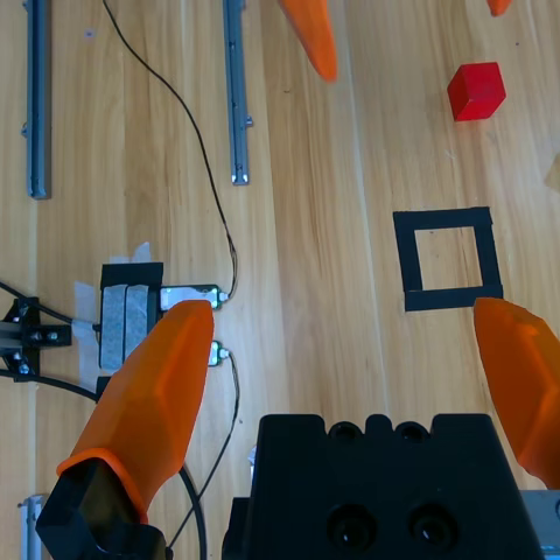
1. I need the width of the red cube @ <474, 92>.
I'd say 2.2 inches.
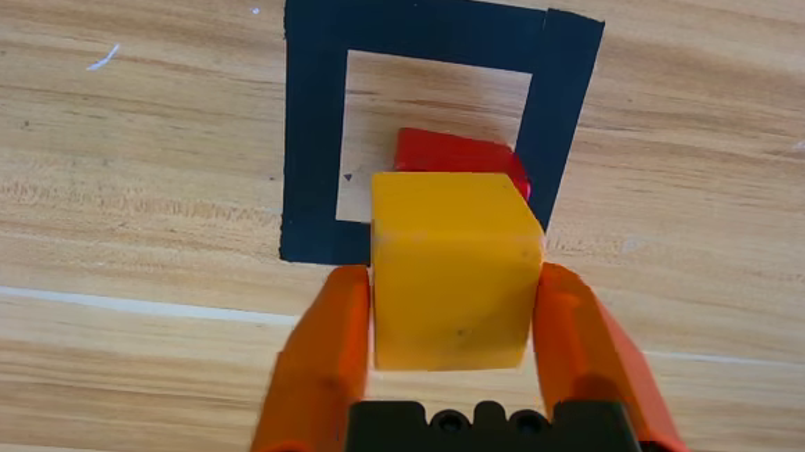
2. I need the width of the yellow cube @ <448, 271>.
I'd say 1.6 inches.
